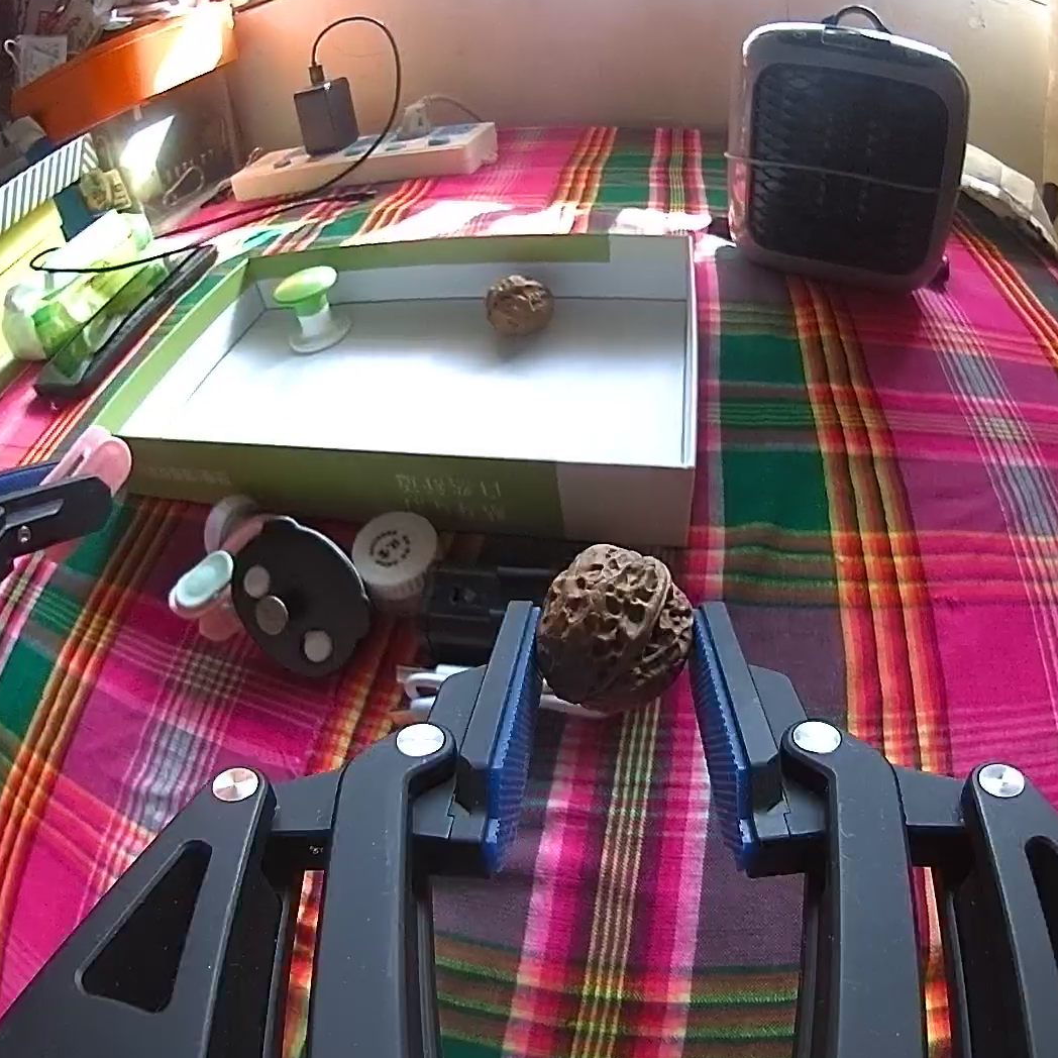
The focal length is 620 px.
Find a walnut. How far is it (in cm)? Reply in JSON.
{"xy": [616, 623], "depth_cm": 10.5}
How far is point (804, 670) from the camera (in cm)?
16.0
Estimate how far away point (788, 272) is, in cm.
31.0
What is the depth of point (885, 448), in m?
0.218
